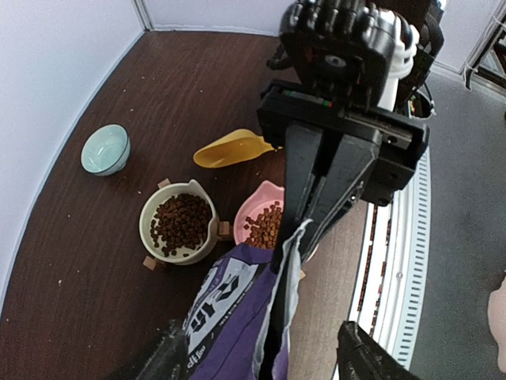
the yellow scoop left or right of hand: Left.
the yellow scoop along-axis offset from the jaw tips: 38.4 cm.
